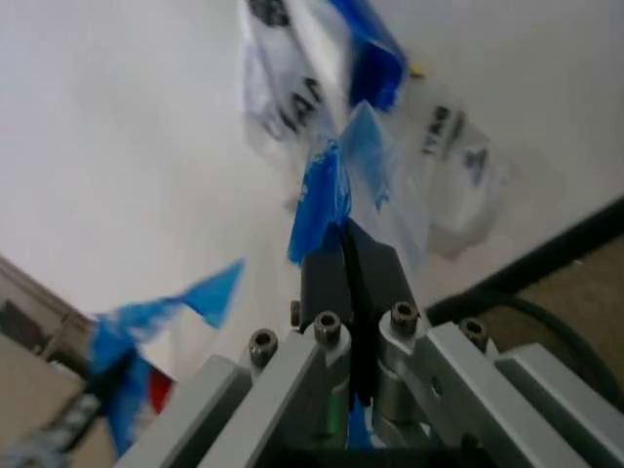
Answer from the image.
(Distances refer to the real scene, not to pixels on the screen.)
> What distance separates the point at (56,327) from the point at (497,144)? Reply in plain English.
Just about 349.7cm.
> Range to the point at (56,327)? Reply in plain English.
It's roughly 277.9cm from the lens.
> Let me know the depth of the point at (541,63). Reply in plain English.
Approximately 38.2cm.
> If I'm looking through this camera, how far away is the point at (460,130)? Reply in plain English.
I'd estimate 41.4cm.
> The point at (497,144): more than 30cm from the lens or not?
yep
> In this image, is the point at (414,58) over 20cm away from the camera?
yep
